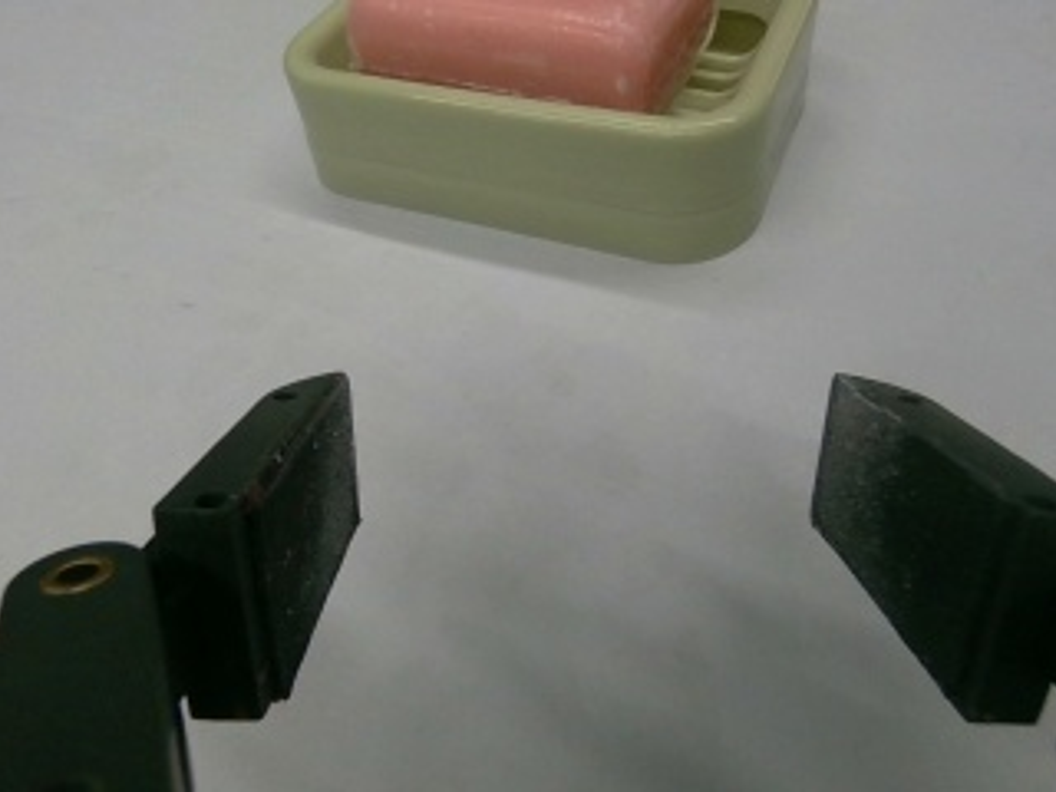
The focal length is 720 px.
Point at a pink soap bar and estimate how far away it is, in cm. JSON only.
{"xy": [602, 54], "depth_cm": 14.8}
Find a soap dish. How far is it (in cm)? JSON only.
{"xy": [638, 186], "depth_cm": 15.1}
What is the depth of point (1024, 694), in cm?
7.0
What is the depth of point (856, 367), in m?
0.14
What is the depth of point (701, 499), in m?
0.13
